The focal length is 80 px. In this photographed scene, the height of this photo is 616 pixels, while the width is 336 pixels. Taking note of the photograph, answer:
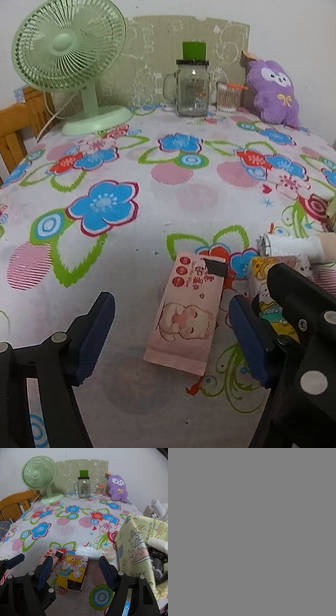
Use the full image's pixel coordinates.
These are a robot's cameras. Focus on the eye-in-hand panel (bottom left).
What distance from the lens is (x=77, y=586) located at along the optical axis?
115 mm

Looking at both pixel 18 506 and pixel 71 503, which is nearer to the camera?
pixel 71 503

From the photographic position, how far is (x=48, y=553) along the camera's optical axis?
0.179 meters

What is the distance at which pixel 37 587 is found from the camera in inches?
2.03

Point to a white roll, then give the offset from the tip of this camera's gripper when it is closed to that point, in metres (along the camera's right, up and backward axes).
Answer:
(89,553), offset (0.024, -0.003, -0.044)

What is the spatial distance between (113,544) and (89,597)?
5.83 inches

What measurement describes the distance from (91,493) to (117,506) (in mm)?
241

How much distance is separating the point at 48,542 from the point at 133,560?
0.713ft

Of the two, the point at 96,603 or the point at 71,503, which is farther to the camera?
the point at 71,503

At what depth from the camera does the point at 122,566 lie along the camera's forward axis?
135mm

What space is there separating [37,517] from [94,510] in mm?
269

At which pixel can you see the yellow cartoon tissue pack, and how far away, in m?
(73,572), 0.133 m

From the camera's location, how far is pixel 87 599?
0.112 meters

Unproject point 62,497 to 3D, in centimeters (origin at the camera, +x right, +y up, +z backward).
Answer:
(-13.8, 23.2, -49.0)

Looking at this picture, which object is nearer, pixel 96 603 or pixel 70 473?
pixel 96 603

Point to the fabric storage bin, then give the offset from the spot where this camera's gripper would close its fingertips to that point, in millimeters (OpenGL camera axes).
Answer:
(134, 541), offset (92, 31, 20)

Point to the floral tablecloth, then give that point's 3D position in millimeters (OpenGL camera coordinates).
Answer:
(63,525), at (-71, 23, -272)

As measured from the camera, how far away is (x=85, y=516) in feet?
1.023

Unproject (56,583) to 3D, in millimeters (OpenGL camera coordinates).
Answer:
(-55, -108, -133)

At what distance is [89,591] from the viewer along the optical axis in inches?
4.92

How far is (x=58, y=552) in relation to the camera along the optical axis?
0.609ft
